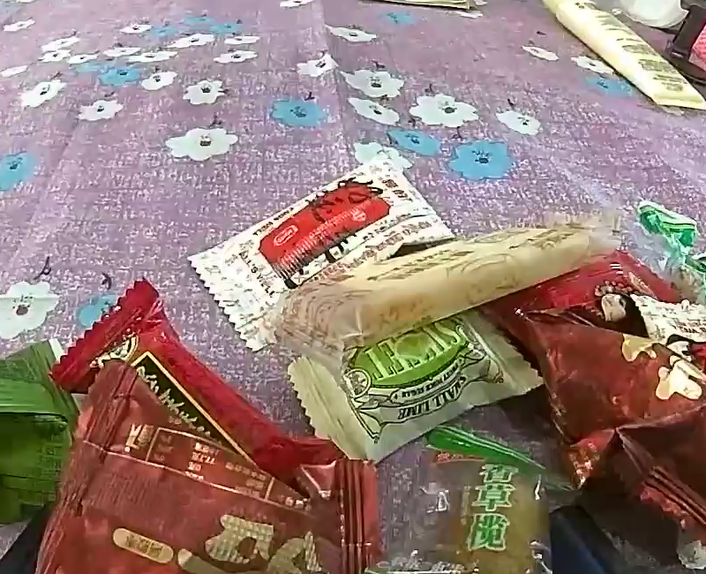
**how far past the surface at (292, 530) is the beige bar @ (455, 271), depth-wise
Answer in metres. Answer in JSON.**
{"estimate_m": 0.047}

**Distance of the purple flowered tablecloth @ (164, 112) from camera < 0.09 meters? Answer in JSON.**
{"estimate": false}

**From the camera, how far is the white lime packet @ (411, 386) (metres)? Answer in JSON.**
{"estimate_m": 0.117}

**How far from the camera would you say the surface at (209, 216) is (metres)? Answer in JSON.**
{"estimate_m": 0.172}

